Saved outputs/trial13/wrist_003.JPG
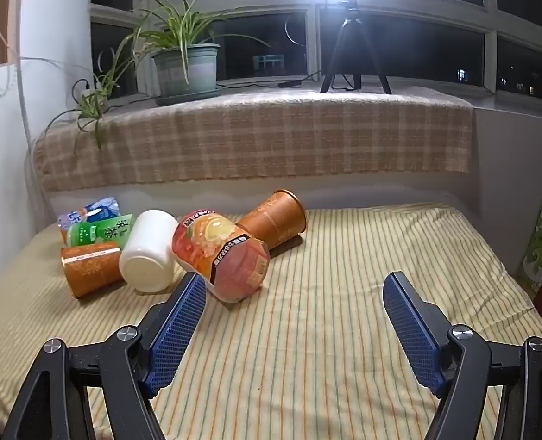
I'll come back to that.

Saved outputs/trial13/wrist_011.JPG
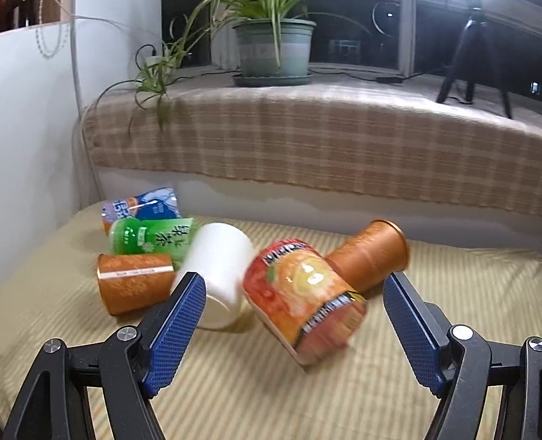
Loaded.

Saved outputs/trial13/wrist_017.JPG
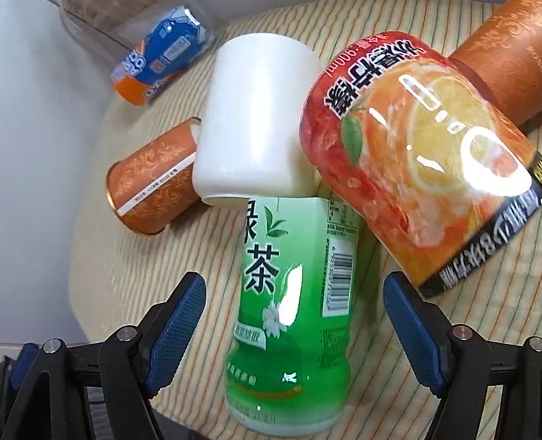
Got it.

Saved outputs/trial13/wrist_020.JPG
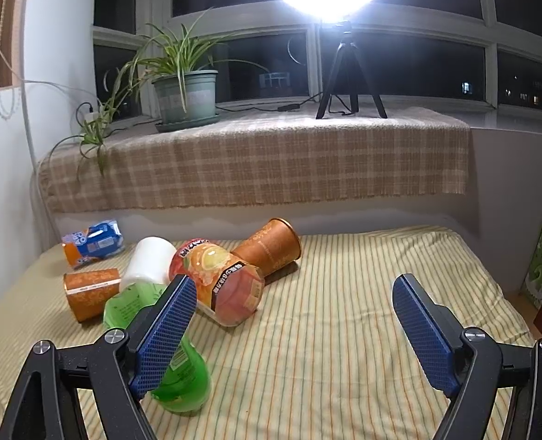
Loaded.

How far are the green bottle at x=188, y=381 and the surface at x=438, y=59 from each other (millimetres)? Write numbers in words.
one thousand four hundred sixteen millimetres

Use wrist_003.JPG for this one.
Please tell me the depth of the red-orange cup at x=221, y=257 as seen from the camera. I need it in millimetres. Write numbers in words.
two hundred seventy-seven millimetres

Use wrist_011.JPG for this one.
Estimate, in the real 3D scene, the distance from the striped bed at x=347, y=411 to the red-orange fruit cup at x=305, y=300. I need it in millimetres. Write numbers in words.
one hundred seven millimetres

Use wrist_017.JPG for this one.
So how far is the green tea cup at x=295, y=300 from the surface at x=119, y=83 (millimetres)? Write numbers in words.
three hundred millimetres

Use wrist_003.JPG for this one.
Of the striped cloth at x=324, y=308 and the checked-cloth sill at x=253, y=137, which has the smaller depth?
the striped cloth

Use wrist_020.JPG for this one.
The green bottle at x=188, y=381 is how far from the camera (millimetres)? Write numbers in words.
two hundred nine millimetres

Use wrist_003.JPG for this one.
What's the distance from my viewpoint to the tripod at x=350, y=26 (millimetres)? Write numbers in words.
four hundred sixteen millimetres

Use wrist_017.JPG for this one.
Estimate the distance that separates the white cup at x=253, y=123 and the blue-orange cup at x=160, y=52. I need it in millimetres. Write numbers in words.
two hundred three millimetres

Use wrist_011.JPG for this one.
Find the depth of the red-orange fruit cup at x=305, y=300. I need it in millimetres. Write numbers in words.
two hundred fifteen millimetres

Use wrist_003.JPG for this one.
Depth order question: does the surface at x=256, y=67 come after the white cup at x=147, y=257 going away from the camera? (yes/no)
yes

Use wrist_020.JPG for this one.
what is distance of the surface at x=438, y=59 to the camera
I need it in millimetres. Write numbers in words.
nine hundred seventy-six millimetres

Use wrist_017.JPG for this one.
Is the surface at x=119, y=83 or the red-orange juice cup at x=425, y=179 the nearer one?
the red-orange juice cup at x=425, y=179

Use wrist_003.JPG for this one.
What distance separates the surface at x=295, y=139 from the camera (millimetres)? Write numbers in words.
four hundred forty-five millimetres

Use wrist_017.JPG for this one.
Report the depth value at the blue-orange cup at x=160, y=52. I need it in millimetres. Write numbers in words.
two hundred forty-seven millimetres

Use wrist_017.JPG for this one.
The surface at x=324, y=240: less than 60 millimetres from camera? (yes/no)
no

